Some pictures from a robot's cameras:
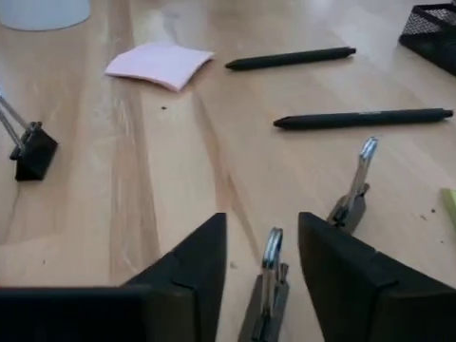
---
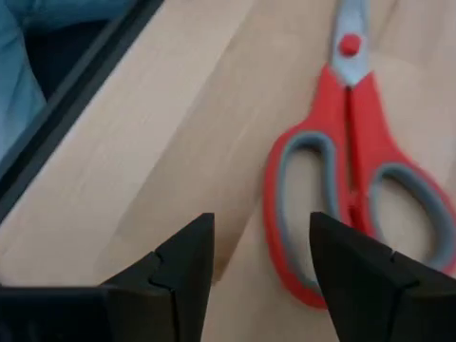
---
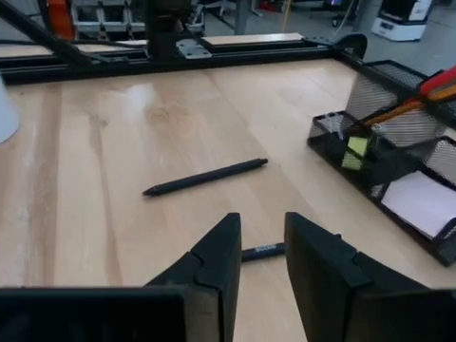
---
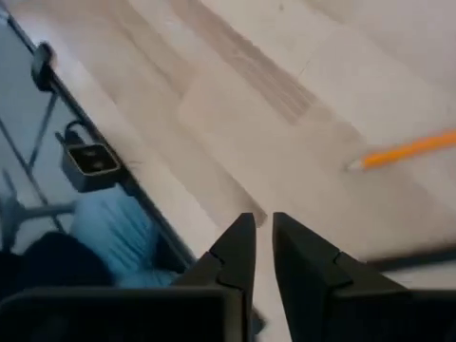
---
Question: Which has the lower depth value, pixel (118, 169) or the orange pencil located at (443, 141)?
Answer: orange pencil located at (443, 141)

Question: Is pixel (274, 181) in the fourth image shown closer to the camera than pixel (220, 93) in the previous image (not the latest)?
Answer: Yes

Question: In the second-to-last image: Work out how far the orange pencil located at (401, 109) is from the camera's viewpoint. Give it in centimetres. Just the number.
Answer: 32.7

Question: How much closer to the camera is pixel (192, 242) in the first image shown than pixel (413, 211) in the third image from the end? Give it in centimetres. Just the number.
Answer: 4.6

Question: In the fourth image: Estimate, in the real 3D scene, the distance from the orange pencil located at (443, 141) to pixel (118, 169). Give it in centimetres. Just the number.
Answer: 28.7

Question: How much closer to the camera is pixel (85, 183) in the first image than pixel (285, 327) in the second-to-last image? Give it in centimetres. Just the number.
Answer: 3.8

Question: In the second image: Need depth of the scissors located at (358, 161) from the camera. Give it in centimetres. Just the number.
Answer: 12.4

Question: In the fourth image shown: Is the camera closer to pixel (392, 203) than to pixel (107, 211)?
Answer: Yes

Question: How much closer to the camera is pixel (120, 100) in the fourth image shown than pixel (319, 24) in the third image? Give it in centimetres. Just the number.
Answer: 355.1

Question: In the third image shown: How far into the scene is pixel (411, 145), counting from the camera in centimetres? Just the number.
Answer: 32.0

